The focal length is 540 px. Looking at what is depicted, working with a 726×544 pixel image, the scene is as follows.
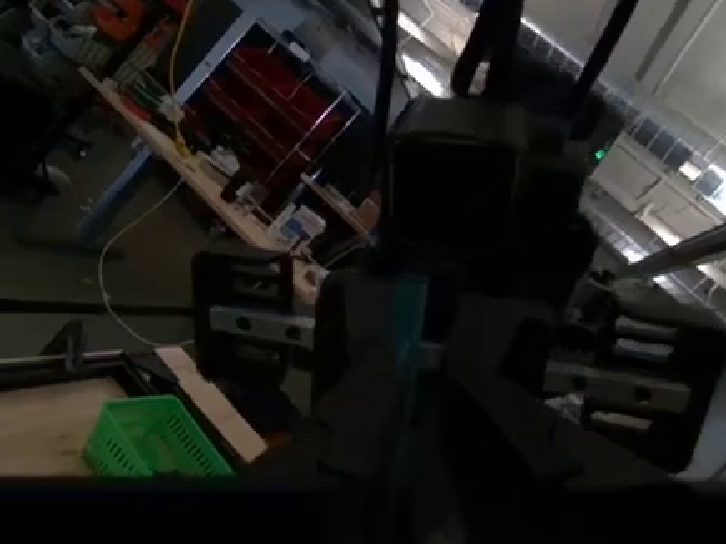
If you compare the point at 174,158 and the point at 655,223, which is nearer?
the point at 174,158

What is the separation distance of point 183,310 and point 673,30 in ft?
10.20

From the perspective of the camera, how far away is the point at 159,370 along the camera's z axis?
0.70 m

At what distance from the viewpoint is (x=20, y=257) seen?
7.632ft

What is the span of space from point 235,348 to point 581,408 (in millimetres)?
131

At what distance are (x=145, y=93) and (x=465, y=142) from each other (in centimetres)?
284.6

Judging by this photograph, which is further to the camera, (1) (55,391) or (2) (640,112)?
(2) (640,112)

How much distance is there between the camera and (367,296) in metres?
0.17

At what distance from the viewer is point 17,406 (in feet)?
1.67

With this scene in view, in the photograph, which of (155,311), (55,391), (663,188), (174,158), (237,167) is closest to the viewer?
(55,391)

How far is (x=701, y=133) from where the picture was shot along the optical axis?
3186mm

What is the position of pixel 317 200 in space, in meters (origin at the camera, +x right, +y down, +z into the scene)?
(-0.301, -0.470, 3.577)

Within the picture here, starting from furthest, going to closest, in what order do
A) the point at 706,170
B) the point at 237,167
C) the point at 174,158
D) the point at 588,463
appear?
the point at 706,170 > the point at 237,167 > the point at 174,158 > the point at 588,463

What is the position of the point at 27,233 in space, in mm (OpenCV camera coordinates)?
(-1504, -171, 2429)

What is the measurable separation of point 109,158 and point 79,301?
1.71 m

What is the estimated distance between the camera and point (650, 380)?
17.2cm

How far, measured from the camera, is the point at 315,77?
4.32m

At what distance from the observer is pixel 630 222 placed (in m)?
3.82

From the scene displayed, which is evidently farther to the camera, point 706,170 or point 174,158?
point 706,170

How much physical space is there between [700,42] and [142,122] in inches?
111.57

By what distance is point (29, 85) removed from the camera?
1.97 m

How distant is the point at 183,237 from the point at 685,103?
3446 millimetres

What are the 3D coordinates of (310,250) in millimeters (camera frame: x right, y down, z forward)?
(-254, -103, 2629)
